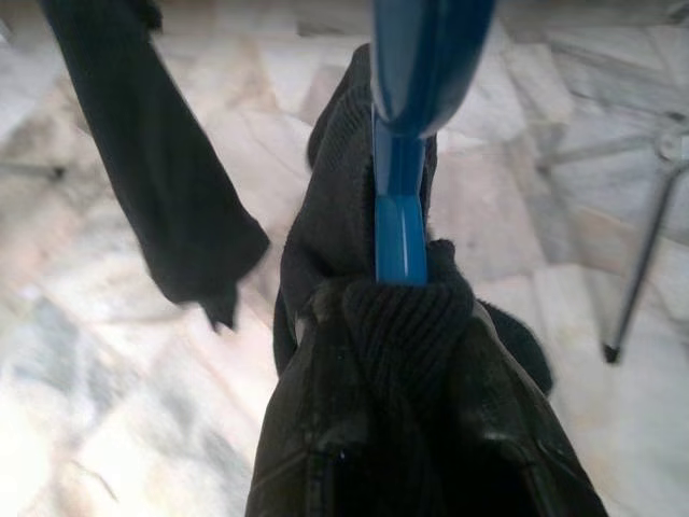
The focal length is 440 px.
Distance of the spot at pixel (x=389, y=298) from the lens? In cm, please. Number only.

6.8

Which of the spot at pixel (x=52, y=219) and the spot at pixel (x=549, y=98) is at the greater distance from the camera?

spot at pixel (x=549, y=98)

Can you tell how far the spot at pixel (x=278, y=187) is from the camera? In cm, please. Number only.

92.7

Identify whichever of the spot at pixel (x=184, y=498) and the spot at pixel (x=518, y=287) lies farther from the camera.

spot at pixel (x=518, y=287)

